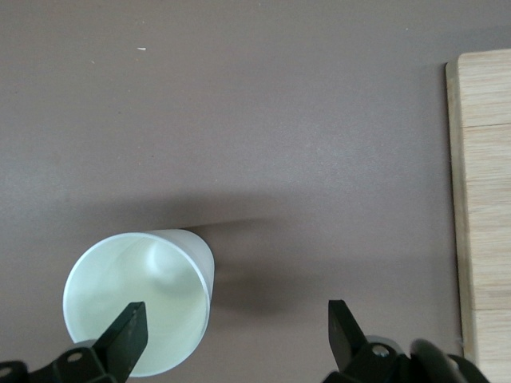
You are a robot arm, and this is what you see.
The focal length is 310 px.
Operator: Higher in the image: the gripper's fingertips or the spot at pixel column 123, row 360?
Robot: the gripper's fingertips
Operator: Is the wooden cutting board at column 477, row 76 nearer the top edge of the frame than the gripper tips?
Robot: yes
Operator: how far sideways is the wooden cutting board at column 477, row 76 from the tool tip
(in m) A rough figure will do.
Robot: 0.17 m to the right
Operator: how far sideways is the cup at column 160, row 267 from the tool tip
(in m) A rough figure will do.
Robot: 0.06 m to the left
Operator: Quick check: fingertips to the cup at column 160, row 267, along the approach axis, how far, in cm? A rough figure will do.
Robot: ~7 cm
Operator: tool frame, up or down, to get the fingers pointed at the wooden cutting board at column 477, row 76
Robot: up
